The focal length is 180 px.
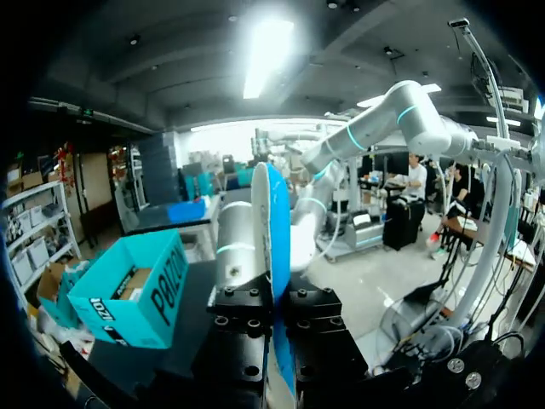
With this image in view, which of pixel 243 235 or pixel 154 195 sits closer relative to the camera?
pixel 243 235

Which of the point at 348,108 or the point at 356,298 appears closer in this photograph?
the point at 356,298

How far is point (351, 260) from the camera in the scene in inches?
69.83

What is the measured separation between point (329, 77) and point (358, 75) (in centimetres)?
61.1

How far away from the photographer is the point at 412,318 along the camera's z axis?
616mm

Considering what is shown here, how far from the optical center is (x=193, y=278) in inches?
21.33

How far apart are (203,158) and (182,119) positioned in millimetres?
1402

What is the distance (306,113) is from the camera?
4.594 m

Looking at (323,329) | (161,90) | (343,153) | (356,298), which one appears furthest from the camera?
(161,90)

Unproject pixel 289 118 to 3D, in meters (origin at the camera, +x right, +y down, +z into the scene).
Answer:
(0.327, -2.653, 4.795)

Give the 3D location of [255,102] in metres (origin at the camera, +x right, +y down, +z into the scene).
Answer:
(-0.632, -3.071, 4.499)

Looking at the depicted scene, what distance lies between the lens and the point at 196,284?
0.510 metres

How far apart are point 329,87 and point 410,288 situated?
4149 mm

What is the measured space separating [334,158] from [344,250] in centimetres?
153.5

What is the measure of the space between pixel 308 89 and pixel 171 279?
14.784 ft

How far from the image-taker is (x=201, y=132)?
4682 mm

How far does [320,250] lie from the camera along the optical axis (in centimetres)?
199.9

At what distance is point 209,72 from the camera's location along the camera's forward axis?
8.147ft

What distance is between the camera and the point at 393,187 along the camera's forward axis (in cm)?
182.5

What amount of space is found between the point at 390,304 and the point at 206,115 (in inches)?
217.98

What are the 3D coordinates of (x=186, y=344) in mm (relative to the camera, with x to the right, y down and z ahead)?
(-210, 308, 285)

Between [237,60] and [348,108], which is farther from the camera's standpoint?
[348,108]

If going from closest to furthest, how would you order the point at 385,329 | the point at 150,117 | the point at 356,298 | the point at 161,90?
the point at 385,329 → the point at 356,298 → the point at 161,90 → the point at 150,117
